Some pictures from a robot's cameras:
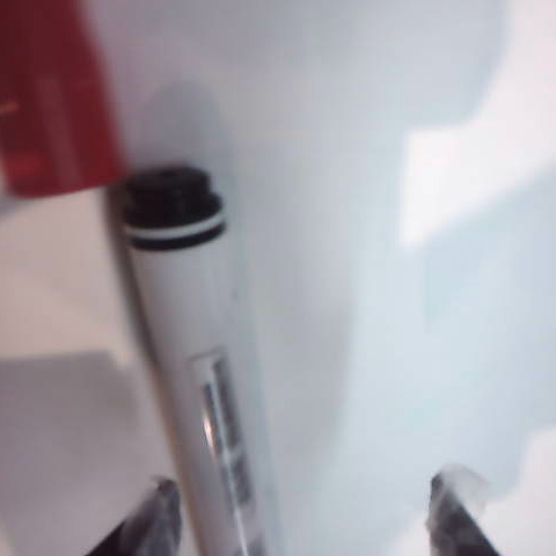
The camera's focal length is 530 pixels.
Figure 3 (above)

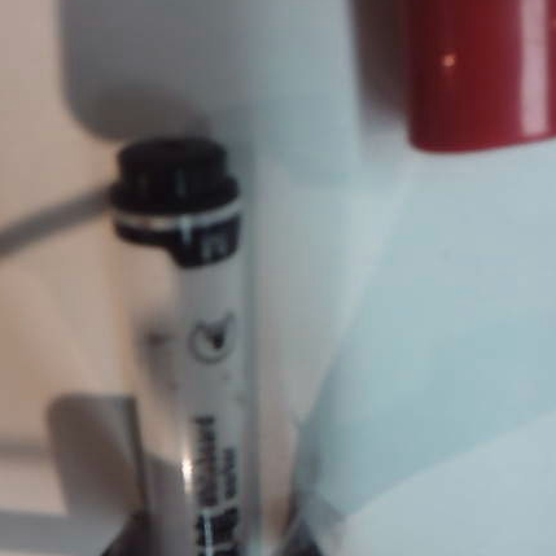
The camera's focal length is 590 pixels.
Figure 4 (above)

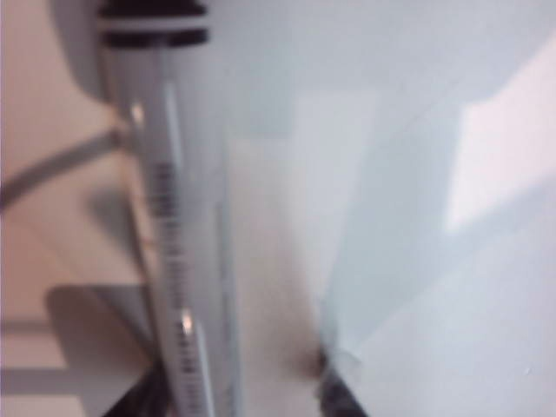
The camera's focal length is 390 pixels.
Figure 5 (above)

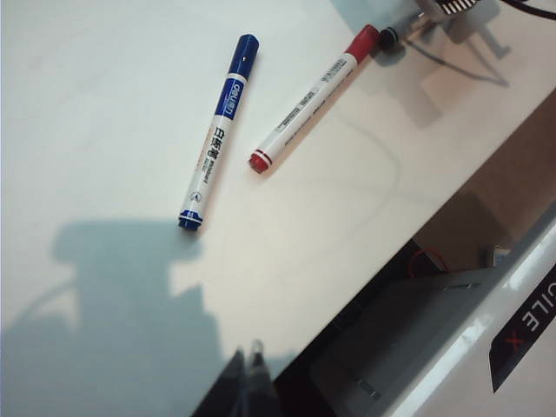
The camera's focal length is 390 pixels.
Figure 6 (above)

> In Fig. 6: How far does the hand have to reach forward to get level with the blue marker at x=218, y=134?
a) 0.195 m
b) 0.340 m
a
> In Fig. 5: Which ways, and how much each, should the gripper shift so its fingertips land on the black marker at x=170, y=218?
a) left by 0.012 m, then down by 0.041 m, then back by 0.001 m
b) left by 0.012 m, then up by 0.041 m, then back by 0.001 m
b
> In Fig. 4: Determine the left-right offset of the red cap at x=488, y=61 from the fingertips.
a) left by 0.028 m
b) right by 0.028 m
b
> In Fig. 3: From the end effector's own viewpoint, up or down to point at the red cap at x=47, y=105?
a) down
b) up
b
